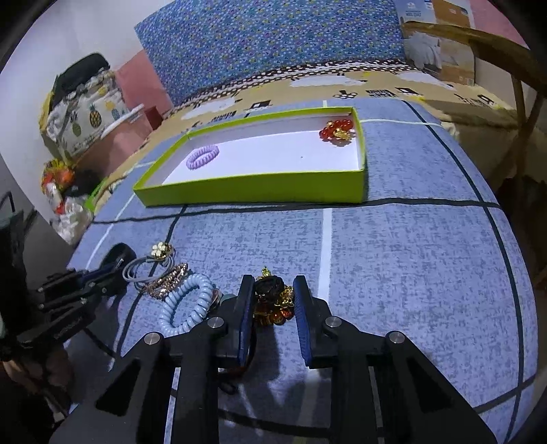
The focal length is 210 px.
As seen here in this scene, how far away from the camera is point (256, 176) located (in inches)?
6.58

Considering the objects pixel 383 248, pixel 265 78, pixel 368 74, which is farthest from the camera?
pixel 265 78

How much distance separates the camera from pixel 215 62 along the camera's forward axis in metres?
1.025

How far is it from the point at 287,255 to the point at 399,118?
27.5 centimetres

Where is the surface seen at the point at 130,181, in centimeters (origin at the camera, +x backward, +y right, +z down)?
(-35.2, -28.7, -9.7)

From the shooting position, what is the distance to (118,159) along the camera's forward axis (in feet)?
2.864

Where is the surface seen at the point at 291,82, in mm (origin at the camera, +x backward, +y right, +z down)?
(-815, 94, -691)

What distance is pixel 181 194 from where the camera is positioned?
8.32 inches

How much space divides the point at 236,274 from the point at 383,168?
167mm

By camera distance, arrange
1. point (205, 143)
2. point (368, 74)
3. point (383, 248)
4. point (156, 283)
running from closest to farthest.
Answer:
point (383, 248)
point (156, 283)
point (205, 143)
point (368, 74)

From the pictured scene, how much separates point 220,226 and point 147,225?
0.373ft

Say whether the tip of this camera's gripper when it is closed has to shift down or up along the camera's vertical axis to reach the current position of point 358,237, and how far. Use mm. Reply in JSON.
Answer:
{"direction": "up", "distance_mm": 31}

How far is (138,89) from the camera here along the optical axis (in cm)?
110.2

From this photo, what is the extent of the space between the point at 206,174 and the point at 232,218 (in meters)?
0.107

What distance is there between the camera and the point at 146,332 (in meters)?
0.132

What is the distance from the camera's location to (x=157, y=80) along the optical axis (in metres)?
1.078

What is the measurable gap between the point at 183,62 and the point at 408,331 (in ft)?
5.431

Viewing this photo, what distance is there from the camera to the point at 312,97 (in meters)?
0.586

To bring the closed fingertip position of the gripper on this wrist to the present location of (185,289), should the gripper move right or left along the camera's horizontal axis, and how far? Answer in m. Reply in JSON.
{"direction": "left", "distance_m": 0.069}

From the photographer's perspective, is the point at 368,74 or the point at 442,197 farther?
the point at 368,74

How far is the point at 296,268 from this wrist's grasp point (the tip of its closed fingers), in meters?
0.022

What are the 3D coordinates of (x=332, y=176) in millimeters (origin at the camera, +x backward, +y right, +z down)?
(-148, 45, -39)

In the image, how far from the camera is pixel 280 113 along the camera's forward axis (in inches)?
10.33

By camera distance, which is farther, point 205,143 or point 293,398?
point 205,143

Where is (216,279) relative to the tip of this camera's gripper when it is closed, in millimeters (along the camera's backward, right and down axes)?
(-23, -42, 1)

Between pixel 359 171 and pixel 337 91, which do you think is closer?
pixel 359 171

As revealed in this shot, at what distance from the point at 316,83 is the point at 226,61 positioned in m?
0.733
